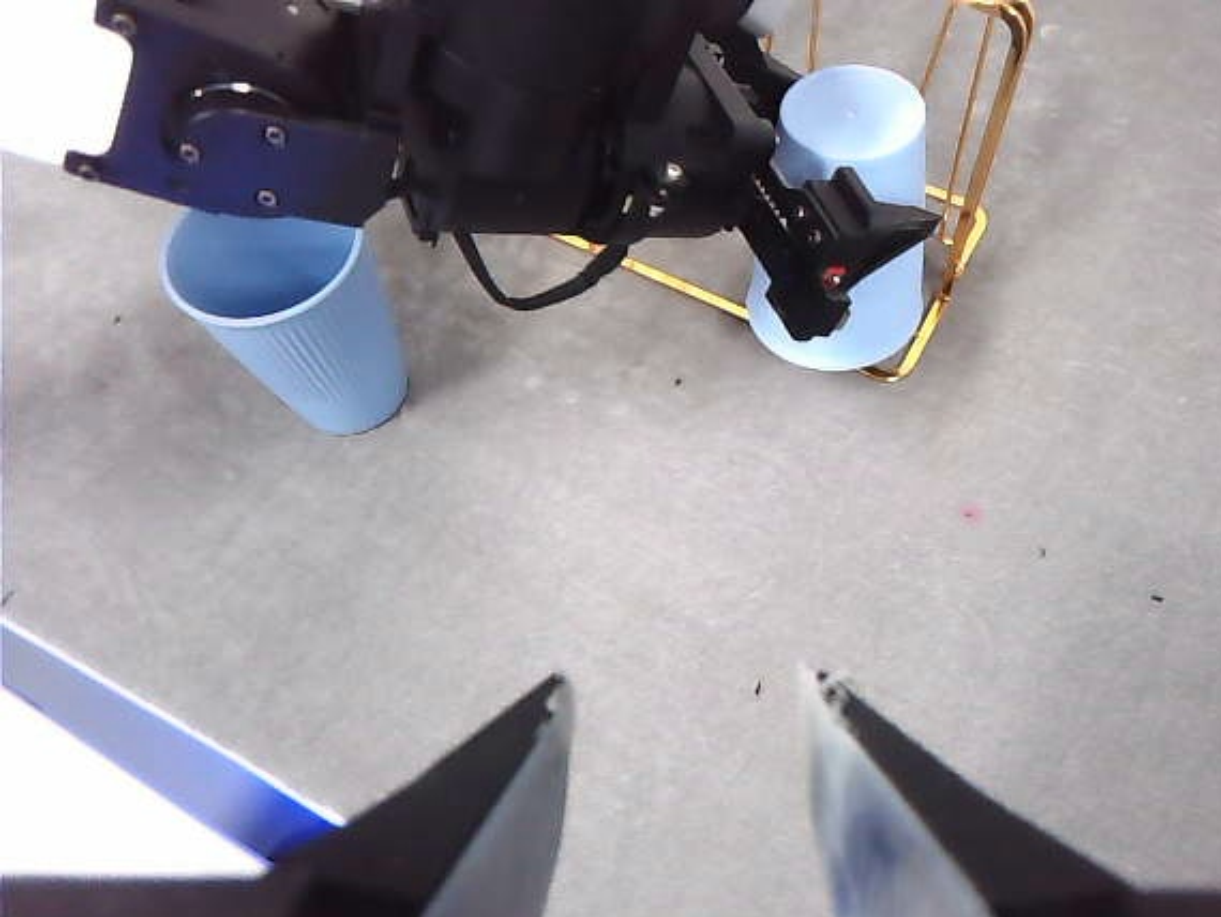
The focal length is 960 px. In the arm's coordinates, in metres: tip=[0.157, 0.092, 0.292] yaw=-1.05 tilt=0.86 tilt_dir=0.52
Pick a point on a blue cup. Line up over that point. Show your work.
Blue cup: at (326, 326)
Where the gripper would land: (692, 915)
Gap right in the image: about -0.153 m
Gap up in the image: about 0.211 m
Image right, in the arm's axes = (cos(yaw), sin(yaw)) = (cos(-1.05), sin(-1.05)) = (0.498, -0.867)
Image up, in the arm's axes = (-sin(yaw), cos(yaw)) = (0.867, 0.498)
Move = gap right * image right + gap up * image up = -0.153 * (0.498, -0.867) + 0.211 * (0.867, 0.498) = (0.107, 0.238) m
Target = tip + move = (0.157, 0.092) + (0.107, 0.238) = (0.264, 0.330) m
Length of the move = sqrt(0.107^2 + 0.238^2) = 0.261 m
Lined up already (within 0.02 m)? 0.261 >= 0.02, so no
